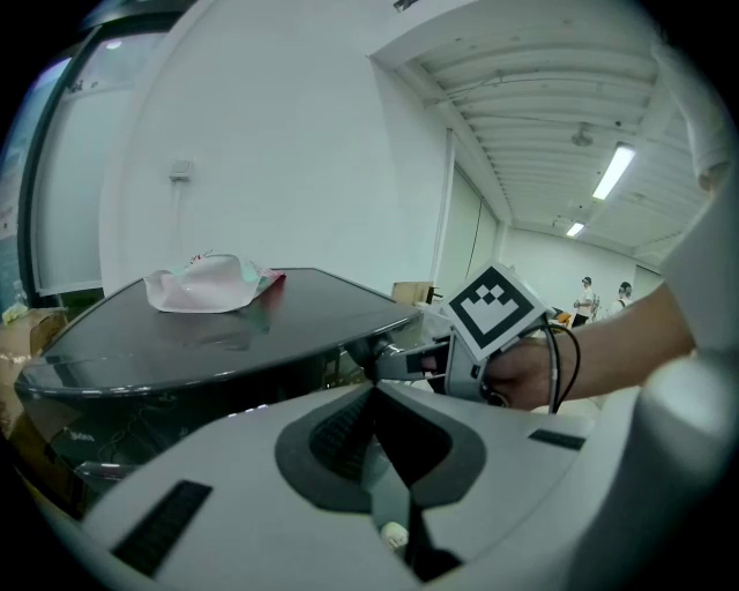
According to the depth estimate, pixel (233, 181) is 54.6 centimeters from the camera.
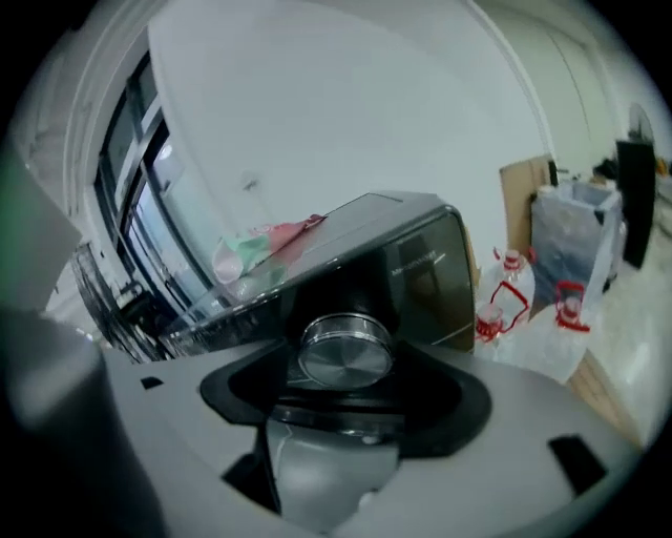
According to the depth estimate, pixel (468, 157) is 59.5 centimeters from the camera.
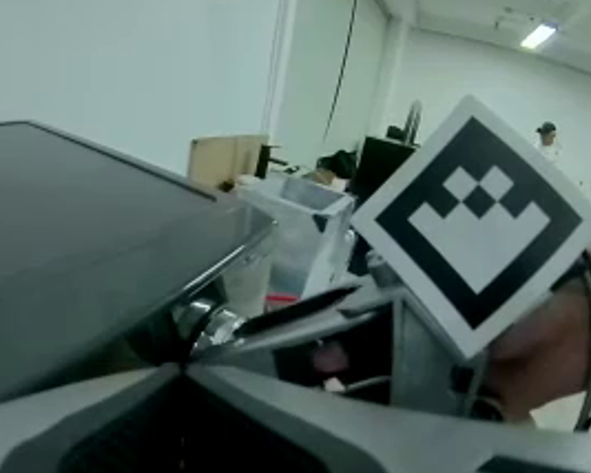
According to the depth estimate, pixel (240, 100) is 147.6 centimeters from the camera.
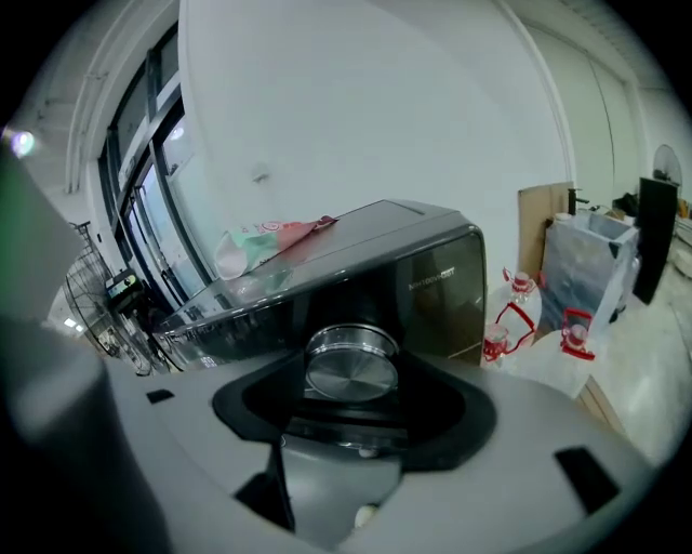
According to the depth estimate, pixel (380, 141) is 61.9 centimeters from the camera.
